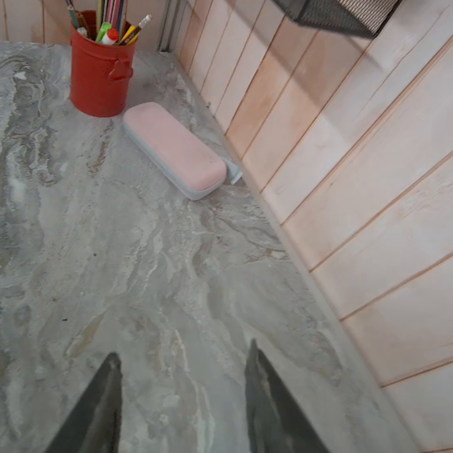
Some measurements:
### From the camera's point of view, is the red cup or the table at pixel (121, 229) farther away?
red cup

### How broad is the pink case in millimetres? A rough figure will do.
74

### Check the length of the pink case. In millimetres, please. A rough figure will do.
177

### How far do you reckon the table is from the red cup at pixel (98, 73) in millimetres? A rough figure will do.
216

